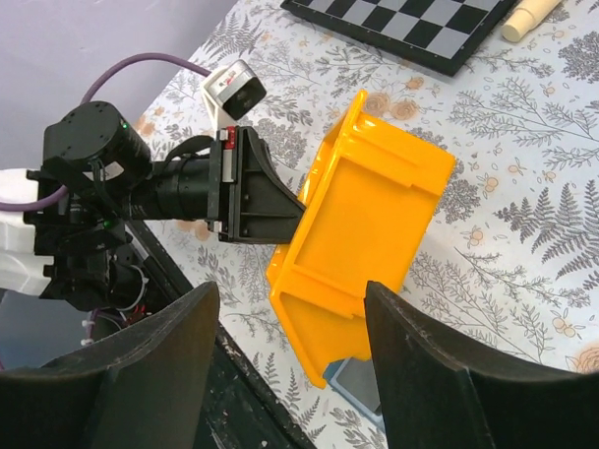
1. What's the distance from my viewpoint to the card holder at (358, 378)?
Around 385 mm.
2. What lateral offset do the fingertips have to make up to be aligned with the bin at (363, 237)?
For the bin at (363, 237): 44 mm right.
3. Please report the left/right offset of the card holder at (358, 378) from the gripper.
Maybe 65 mm right.
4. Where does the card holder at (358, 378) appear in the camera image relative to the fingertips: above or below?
The card holder at (358, 378) appears below the fingertips in the camera image.
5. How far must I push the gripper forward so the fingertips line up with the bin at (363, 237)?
77 mm forward.
